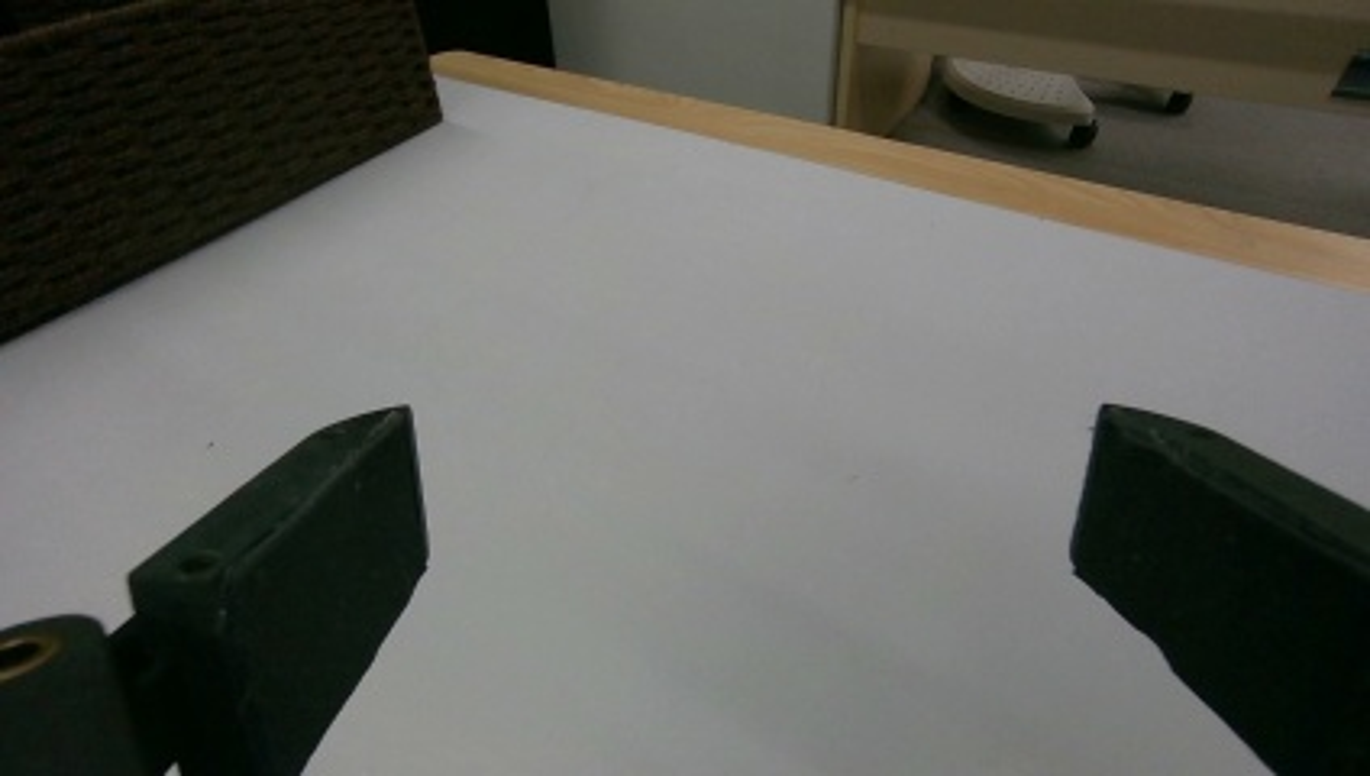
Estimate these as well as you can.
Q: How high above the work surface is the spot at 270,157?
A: Approximately 1.2 inches
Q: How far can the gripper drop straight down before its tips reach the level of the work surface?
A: Approximately 5.0 inches
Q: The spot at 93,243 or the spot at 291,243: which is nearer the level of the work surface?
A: The spot at 291,243
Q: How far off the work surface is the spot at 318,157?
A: Approximately 0.7 inches
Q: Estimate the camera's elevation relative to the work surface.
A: Approximately 8.3 inches
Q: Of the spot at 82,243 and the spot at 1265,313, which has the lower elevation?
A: The spot at 1265,313
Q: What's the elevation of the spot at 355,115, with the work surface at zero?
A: Approximately 1.3 inches
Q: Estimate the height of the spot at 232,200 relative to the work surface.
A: Approximately 0.7 inches
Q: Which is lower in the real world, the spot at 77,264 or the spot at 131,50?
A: The spot at 77,264
